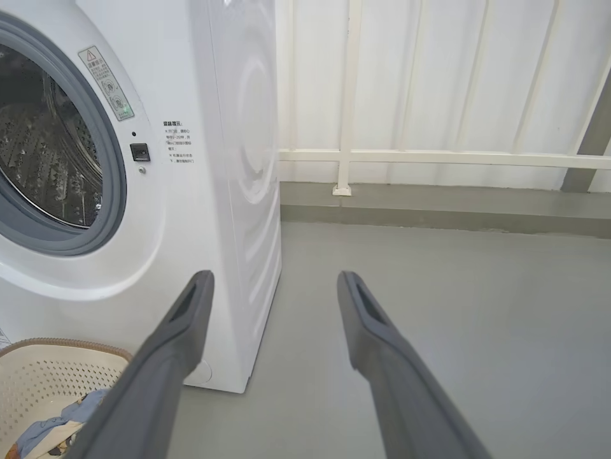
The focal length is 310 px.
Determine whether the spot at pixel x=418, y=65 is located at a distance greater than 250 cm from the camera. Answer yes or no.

no

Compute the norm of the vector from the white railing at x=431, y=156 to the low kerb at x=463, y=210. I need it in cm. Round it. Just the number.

21

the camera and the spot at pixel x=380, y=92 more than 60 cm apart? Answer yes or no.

yes

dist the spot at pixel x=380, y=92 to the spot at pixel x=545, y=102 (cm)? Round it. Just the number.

52

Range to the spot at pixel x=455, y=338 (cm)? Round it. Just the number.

72

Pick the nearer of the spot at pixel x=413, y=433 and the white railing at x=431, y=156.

spot at pixel x=413, y=433

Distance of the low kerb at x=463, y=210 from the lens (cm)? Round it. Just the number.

115

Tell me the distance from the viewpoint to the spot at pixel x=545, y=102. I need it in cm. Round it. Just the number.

109

